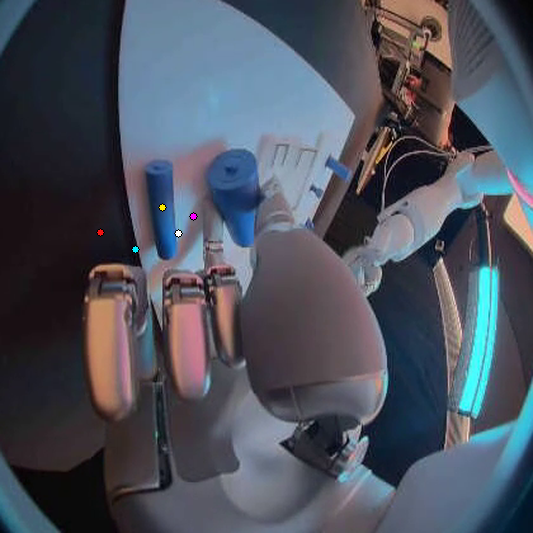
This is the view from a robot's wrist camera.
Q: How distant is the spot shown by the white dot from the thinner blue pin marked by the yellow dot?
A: 42 mm
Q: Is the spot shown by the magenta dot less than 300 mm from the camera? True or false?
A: true
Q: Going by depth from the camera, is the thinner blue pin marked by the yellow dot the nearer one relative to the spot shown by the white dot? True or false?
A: true
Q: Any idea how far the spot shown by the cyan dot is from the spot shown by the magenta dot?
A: 47 mm
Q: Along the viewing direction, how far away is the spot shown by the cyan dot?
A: 94 mm
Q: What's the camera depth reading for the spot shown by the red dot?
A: 67 mm
